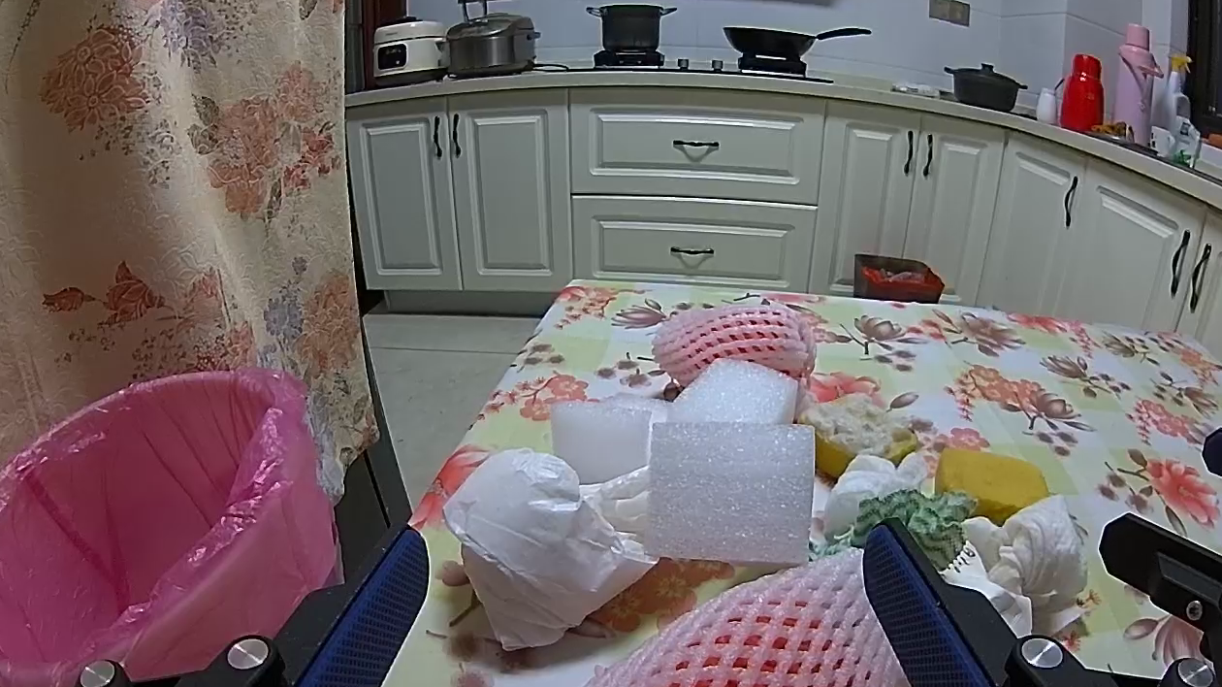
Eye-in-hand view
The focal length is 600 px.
Does the white foam block near column 727, row 486 measure wider than 10 cm across?
Options: Yes | No
-> No
What's the depth of the pink bag near column 161, row 526 in this frame?
Options: 52 cm | 30 cm | 18 cm
-> 30 cm
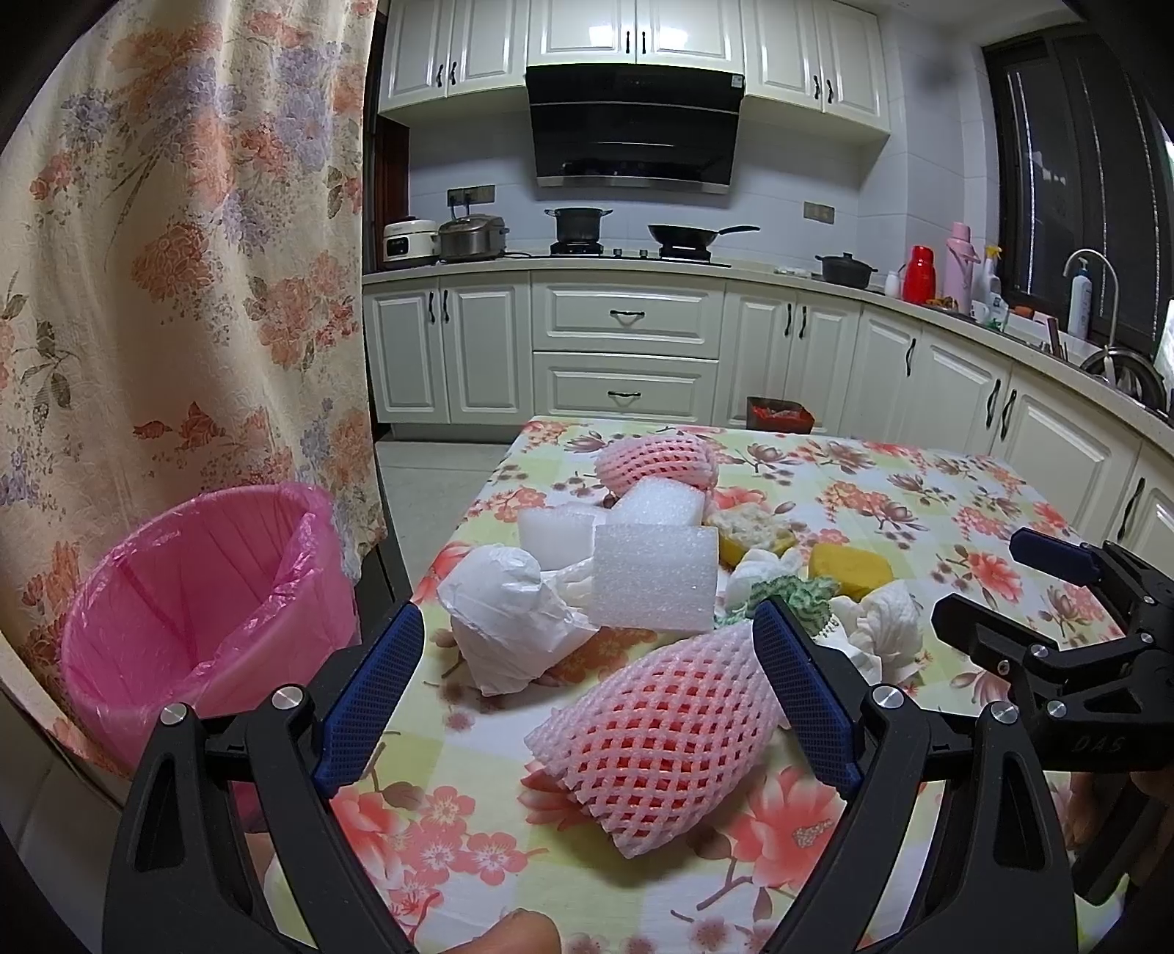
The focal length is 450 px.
What's the depth of the pink bag near column 226, row 597 in this frame?
Options: 15 cm | 3 cm | 7 cm | 30 cm
-> 30 cm
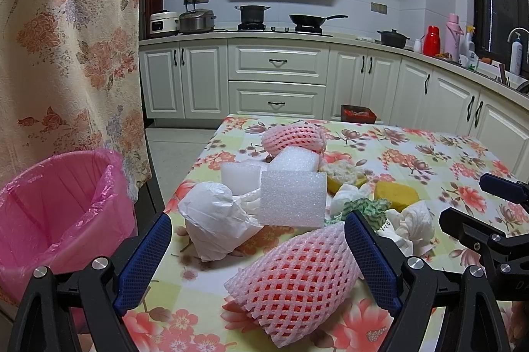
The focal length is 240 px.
What's the depth of the pink bag near column 65, row 212 in this frame?
Options: 17 cm | 30 cm
-> 30 cm
